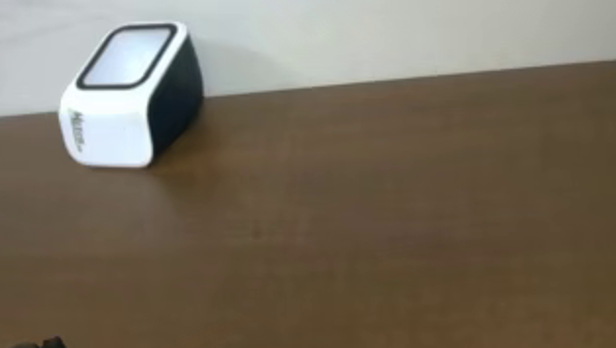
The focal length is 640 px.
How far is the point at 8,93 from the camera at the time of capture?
2.319 feet

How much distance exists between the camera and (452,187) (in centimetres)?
44.4

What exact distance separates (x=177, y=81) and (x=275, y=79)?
0.109 m

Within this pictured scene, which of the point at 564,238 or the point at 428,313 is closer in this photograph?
the point at 428,313

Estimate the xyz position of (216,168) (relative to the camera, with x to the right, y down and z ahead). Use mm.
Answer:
(-73, -5, 535)

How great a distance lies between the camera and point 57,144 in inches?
24.90

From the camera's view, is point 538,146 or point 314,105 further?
point 314,105

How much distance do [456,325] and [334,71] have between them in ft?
1.156

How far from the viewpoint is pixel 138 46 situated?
0.583 meters

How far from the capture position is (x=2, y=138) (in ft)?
2.201

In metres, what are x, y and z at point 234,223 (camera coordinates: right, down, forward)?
(-0.050, 0.034, 0.460)

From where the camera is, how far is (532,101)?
535mm

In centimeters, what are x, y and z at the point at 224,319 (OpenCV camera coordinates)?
(-4.6, 8.3, 37.5)

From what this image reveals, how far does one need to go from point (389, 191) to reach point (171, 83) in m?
0.229

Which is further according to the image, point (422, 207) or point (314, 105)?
point (314, 105)

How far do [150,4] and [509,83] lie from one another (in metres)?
0.351

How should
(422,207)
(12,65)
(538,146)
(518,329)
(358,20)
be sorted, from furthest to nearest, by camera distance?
(12,65), (358,20), (538,146), (422,207), (518,329)

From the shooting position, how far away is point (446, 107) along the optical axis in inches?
21.92

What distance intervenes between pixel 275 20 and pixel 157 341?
1.133 feet

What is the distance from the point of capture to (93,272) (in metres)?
0.440

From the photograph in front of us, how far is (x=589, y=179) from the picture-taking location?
423mm

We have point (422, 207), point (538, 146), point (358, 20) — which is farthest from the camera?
point (358, 20)

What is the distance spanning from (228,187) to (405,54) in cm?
22.7
